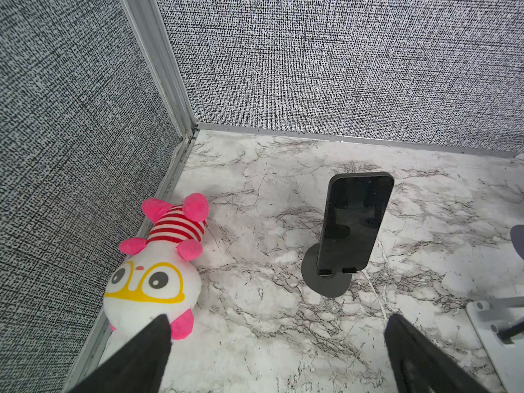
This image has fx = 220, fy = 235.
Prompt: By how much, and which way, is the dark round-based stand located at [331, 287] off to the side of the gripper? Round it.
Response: right: 9 cm

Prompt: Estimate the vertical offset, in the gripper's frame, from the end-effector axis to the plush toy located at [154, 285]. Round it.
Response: down: 12 cm

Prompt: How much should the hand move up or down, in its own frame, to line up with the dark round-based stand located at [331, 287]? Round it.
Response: down: 19 cm

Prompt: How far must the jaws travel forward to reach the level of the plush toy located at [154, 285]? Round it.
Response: 14 cm

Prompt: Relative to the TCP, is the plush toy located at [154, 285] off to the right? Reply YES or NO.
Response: NO

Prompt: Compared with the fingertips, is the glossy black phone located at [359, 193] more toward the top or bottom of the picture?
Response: top

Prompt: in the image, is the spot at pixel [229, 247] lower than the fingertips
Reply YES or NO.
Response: NO

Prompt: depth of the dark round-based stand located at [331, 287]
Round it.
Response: 35 cm

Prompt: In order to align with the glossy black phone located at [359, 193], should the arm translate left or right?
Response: right

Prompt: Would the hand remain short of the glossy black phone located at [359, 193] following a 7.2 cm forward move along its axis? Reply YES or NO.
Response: YES

